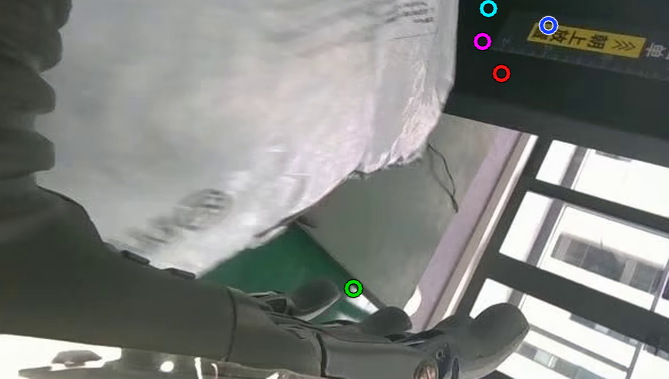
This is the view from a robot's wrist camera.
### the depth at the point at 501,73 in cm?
Roughly 41.7 centimetres.

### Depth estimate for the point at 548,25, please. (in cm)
Depth: 42.1 centimetres.

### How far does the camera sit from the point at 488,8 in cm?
Roughly 46.0 centimetres from the viewpoint.

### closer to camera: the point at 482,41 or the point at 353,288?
The point at 482,41.

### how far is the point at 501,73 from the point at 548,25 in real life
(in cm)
The distance is about 6.4 centimetres.

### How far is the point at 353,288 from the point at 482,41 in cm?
Around 35.2 centimetres, point to point.

